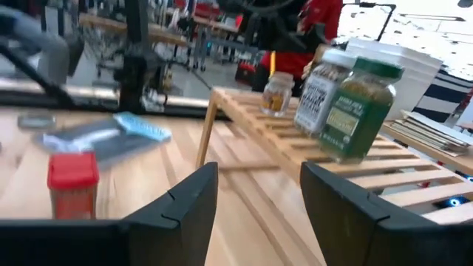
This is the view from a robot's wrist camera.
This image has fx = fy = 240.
how far away is the green-lidded jar at column 363, row 98 from the camera in this shot
In m, please. Just the number. -> 0.230
how far away is the lid at column 380, row 69 from the camera in this shot
In m, please. Just the number. -> 0.219
The green-lidded jar at column 363, row 98: how long? In m, please. Just the number. -> 0.106
I'm curious how wide the green-lidded jar at column 363, row 98 is. In m, please. Just the number. -> 0.053
